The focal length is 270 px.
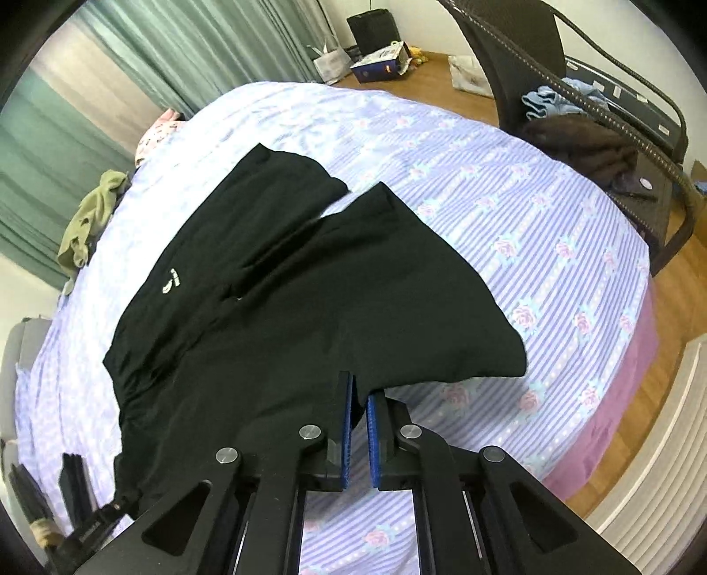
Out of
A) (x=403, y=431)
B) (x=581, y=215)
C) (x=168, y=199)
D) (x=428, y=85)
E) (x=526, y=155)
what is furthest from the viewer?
(x=428, y=85)

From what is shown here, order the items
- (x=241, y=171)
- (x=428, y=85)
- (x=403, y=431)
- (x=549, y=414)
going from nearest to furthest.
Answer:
(x=403, y=431) < (x=549, y=414) < (x=241, y=171) < (x=428, y=85)

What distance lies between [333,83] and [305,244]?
2224 mm

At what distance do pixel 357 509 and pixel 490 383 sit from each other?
0.15 metres

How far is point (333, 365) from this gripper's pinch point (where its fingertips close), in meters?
0.10

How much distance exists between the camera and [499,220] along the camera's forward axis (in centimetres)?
24.3

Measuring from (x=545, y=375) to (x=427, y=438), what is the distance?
17.3 centimetres

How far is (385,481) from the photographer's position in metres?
0.06

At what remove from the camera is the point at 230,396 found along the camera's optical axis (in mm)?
248

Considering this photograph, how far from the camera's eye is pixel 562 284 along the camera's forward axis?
0.647 ft

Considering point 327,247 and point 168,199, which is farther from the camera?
point 168,199

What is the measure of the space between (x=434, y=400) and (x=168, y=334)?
34.4cm

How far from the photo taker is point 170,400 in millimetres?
269

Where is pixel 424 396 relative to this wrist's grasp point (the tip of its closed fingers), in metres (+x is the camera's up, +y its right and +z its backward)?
(-0.036, 0.051, -0.073)

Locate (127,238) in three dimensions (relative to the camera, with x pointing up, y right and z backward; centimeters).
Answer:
(18.5, -64.2, -54.3)

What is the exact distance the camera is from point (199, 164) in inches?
21.26

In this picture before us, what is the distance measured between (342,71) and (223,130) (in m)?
1.75

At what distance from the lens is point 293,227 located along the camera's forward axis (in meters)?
0.31

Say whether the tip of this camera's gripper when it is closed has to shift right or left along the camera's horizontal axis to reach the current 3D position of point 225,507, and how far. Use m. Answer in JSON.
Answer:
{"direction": "left", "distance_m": 0.031}

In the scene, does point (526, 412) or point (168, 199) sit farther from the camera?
point (168, 199)

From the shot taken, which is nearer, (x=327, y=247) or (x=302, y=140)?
(x=327, y=247)

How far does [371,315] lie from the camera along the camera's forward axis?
231 mm

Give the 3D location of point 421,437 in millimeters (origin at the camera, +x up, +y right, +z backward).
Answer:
(-38, 18, -71)

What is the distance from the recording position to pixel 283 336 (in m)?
0.26

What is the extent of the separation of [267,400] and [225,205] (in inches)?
12.72

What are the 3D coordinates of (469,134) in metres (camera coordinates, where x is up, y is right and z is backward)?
(0.255, 0.167, -0.325)

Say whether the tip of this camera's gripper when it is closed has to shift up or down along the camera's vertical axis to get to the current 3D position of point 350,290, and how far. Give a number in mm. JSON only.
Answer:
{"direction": "up", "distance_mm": 50}
